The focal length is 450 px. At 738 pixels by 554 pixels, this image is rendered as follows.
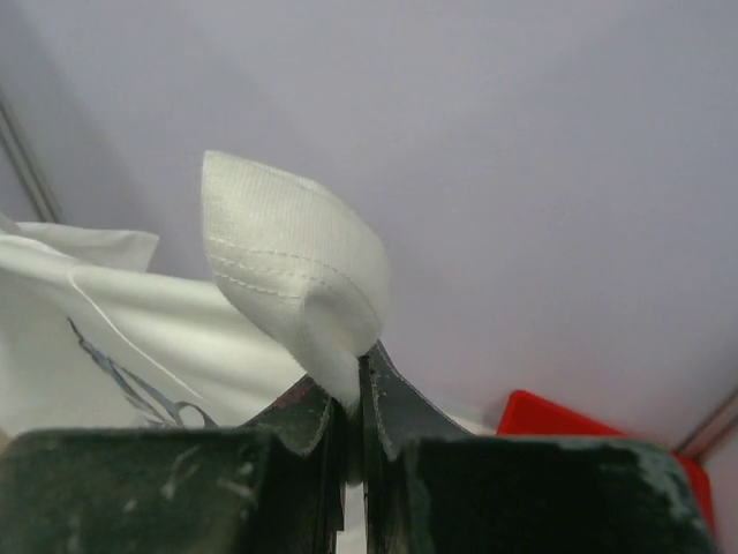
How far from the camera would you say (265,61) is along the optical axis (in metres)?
0.559

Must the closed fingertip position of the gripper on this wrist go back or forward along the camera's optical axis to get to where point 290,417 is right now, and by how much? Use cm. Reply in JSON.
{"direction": "back", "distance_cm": 6.8}

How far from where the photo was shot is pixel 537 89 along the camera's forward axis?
472mm

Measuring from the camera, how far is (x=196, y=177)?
711 mm

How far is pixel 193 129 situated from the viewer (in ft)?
2.166

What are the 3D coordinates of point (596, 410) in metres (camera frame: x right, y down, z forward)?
(0.361, 0.205, 0.711)

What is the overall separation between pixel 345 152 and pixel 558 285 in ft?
1.099

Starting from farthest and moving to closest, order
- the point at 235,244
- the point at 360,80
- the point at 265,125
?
the point at 265,125 → the point at 360,80 → the point at 235,244

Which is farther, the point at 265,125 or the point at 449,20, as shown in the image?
the point at 265,125

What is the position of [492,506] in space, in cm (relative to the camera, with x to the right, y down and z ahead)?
(0.8, 1.5, 3.1)

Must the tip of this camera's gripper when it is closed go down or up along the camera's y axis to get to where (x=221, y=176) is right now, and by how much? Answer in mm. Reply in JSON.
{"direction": "up", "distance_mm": 39}

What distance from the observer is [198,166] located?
0.699 meters

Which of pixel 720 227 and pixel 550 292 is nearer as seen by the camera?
pixel 720 227

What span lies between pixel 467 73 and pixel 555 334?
38.1 centimetres

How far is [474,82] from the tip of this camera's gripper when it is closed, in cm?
43.2

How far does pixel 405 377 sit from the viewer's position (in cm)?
82.4

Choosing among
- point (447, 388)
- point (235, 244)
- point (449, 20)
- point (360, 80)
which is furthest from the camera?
point (447, 388)

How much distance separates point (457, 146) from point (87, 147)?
2.053 feet

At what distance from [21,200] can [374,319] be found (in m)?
0.998

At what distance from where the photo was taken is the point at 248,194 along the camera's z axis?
84 millimetres

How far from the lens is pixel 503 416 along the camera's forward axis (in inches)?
29.59

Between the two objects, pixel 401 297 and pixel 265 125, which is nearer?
pixel 265 125

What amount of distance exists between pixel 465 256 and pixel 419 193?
111mm

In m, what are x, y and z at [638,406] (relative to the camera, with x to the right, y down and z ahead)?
(0.408, 0.191, 0.678)

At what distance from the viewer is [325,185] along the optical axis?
2.092 feet

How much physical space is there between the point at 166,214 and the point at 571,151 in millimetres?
647

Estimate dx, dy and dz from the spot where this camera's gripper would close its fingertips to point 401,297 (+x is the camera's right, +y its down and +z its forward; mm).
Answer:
(56, 5, 563)
